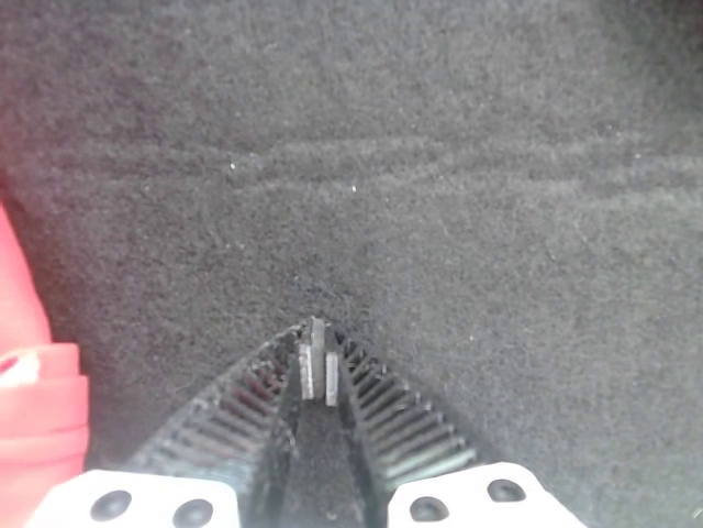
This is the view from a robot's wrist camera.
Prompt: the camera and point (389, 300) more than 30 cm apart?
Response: No.

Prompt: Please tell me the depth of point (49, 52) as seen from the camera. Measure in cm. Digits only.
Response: 12.3

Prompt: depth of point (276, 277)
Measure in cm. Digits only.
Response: 12.5

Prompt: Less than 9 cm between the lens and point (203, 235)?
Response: No.

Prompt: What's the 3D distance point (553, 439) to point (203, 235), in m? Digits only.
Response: 0.099

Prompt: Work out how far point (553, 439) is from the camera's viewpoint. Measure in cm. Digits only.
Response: 12.2

